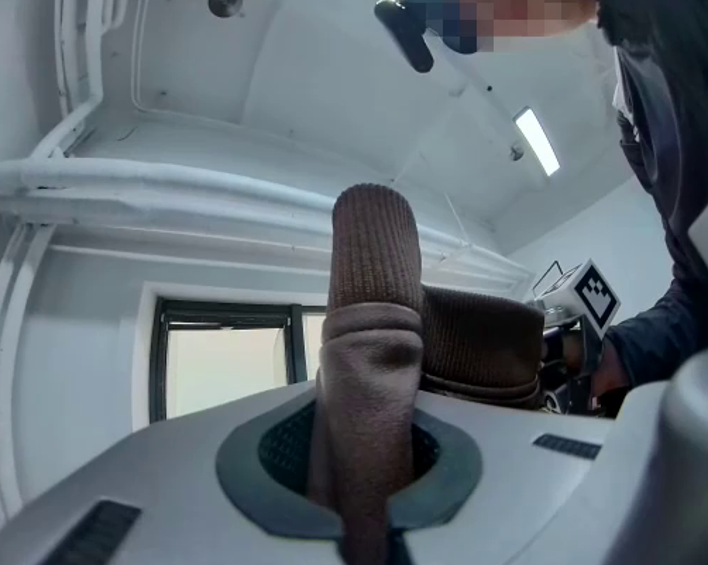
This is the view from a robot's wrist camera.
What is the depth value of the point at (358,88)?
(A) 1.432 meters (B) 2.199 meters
A

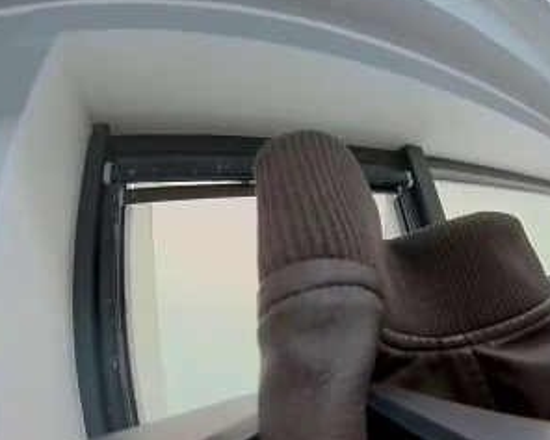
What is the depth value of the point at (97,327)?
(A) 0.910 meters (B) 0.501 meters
B

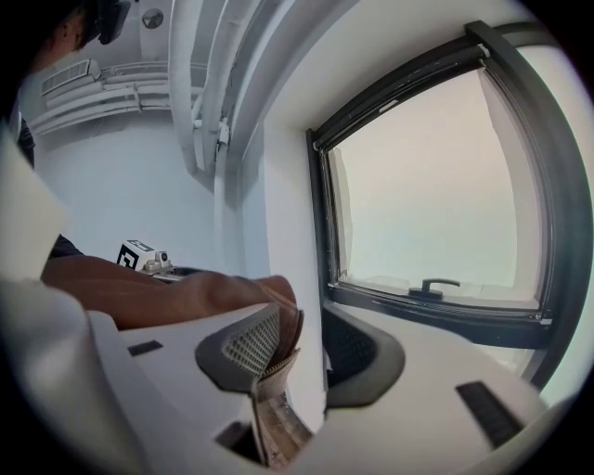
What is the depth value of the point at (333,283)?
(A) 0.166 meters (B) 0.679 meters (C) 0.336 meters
B

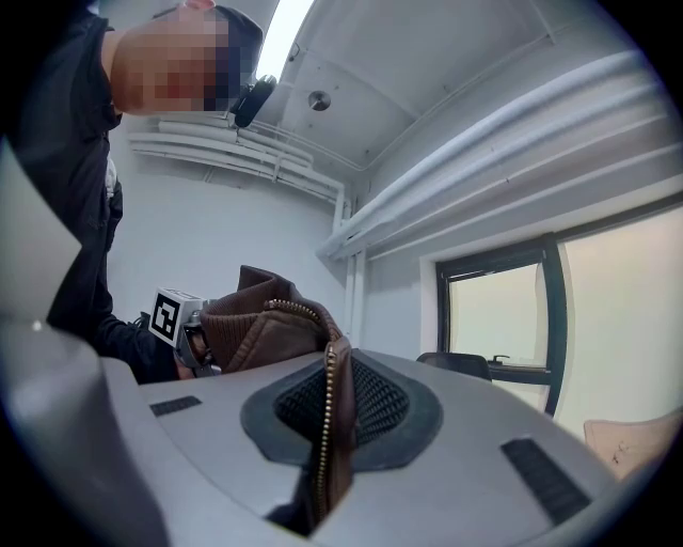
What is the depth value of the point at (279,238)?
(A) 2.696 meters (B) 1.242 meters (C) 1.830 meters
C

